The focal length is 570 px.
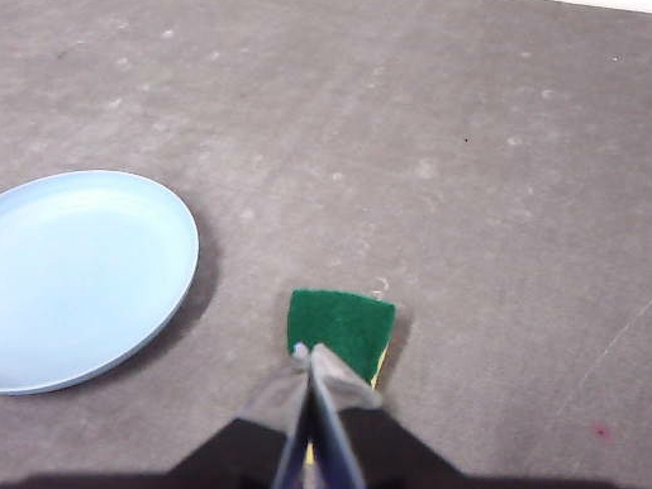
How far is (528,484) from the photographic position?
58mm

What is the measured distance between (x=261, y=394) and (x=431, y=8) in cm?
66.0

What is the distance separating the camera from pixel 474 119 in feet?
1.734

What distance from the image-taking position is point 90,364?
0.363 meters

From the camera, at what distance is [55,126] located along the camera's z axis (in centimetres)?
54.6

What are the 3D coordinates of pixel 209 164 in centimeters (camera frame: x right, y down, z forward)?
(-10.3, -7.1, 50.2)

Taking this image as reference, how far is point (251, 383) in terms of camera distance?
0.358 m

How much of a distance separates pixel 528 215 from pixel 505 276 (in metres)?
0.066

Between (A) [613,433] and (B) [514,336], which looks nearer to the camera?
(A) [613,433]

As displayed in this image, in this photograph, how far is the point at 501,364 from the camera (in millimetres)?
361

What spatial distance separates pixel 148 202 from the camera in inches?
17.55

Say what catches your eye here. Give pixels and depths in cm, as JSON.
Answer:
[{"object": "sponge", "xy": [339, 322], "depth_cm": 34.3}]

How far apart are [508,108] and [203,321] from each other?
1.129 feet

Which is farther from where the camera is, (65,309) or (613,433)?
(65,309)

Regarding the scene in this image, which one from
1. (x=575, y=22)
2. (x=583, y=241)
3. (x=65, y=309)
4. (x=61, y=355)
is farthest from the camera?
(x=575, y=22)

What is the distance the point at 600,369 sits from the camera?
1.168 feet

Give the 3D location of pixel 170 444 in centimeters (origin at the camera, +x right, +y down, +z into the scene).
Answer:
(-9.2, 11.7, 33.3)

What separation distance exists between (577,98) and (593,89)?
0.022m
